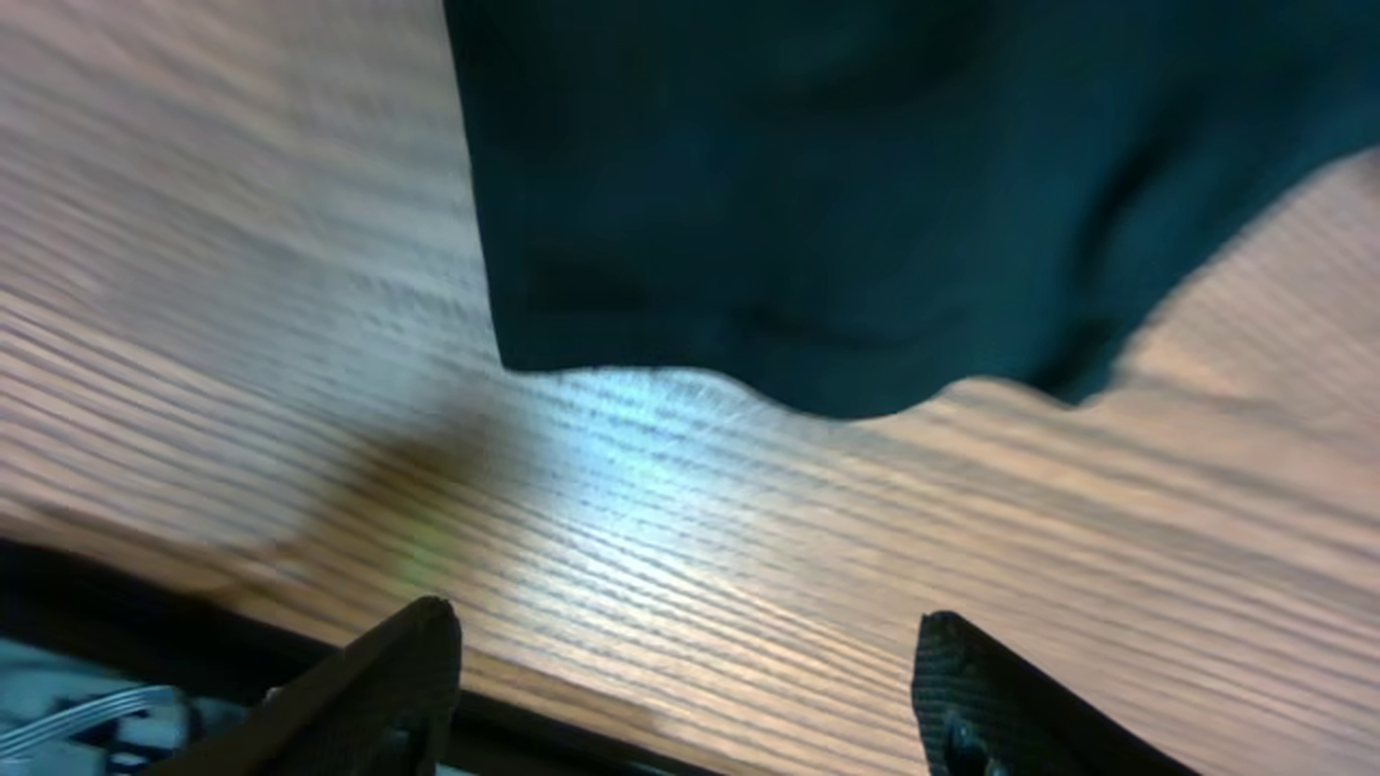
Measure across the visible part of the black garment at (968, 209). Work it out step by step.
Physical span ≈ 16.3 cm
Edge pixels: (479, 209), (1262, 209)
Span in the image = 1262 − 479 = 783 px
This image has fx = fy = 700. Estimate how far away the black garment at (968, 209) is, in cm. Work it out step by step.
Distance from the camera = focal length × physical span ÷ span in the image = 700 × 16.3 ÷ 783 = 14.6 cm
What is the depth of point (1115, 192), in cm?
14.3
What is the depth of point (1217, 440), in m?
0.175
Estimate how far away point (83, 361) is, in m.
0.167
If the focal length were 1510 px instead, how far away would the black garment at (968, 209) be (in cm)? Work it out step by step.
Distance from the camera = focal length × physical span ÷ span in the image = 1510 × 16.3 ÷ 783 = 31.4 cm
